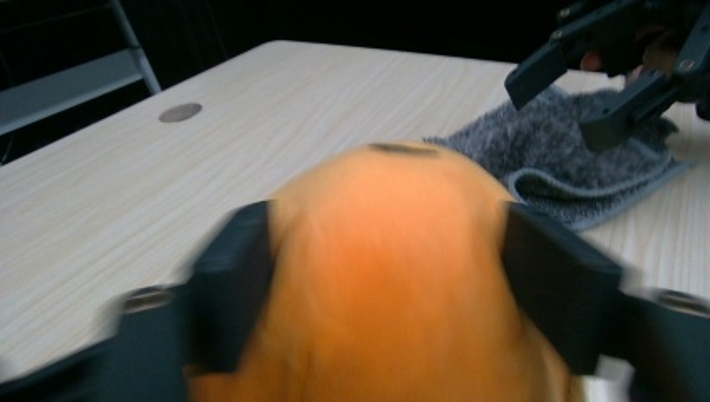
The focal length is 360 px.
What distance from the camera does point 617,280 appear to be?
6.3 centimetres

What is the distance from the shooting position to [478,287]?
0.084 m

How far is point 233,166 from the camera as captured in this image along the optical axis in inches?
12.67

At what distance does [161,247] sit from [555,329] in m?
0.251

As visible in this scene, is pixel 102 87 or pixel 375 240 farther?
pixel 102 87

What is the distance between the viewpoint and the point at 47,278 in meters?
0.241

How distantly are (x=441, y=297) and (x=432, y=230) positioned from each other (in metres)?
0.016

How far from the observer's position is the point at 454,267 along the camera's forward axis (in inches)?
3.32

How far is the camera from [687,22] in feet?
0.637

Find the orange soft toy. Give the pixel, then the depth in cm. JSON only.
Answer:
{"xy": [394, 277], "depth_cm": 8.1}

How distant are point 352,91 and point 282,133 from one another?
0.107 meters

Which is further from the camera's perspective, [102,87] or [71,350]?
[102,87]

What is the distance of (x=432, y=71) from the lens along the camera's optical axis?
436 mm

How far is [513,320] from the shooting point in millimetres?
84

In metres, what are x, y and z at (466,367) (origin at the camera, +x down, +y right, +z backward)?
(0.036, 0.024, -0.079)

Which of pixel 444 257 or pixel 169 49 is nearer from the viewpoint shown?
pixel 444 257

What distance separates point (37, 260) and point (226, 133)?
186 millimetres

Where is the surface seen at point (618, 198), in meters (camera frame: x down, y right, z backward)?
(-0.002, 0.166, -0.228)
